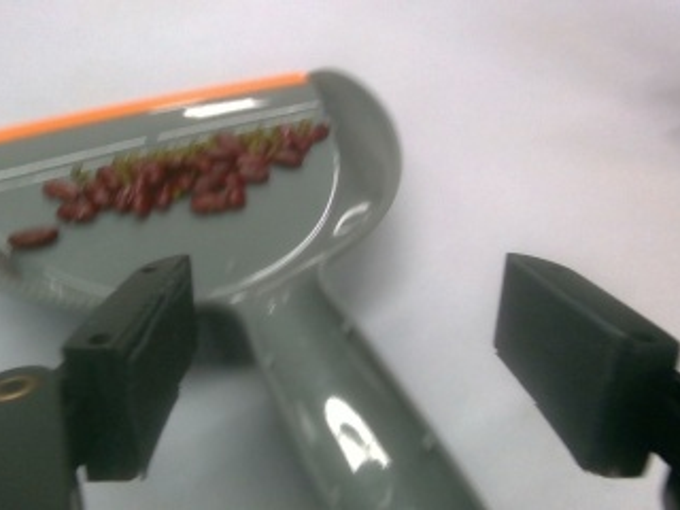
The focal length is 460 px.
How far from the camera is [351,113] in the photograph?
0.233m

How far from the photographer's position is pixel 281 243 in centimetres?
18.3

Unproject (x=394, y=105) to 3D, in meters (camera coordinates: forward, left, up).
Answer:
(0.261, -0.030, 0.084)

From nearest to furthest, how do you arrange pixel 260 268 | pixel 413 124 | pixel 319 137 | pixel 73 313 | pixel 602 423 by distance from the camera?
pixel 602 423
pixel 73 313
pixel 260 268
pixel 319 137
pixel 413 124

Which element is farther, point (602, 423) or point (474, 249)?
point (474, 249)

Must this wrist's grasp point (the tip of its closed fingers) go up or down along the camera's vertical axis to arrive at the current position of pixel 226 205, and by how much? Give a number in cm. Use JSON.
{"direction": "up", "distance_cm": 2.8}

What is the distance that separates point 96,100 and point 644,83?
33.6cm

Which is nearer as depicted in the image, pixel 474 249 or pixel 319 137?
pixel 474 249

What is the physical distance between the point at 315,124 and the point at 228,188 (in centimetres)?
6.1

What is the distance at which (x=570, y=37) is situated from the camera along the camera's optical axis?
0.349 meters

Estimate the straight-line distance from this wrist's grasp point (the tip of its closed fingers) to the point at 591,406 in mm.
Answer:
57

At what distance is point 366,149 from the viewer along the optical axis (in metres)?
0.219

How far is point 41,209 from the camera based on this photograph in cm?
17.3

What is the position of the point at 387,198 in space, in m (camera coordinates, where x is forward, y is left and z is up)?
(0.199, -0.020, 0.024)

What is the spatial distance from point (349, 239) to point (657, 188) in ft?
0.549

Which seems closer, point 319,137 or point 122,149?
point 122,149

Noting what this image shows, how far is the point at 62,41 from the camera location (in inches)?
10.27

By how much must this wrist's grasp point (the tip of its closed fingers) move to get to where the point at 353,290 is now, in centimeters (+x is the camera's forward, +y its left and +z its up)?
(6.1, -0.5, -0.6)

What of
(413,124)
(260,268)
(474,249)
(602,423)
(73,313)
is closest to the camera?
(602,423)

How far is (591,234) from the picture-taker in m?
0.213

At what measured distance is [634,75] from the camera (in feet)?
1.052

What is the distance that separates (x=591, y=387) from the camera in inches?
2.95

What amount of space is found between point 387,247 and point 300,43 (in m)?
0.173

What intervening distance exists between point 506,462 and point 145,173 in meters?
0.171

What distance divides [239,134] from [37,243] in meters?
0.099

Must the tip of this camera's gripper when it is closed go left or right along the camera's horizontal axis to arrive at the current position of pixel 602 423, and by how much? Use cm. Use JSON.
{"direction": "right", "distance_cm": 4.0}

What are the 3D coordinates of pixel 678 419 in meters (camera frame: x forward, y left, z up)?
(0.068, -0.047, -0.023)
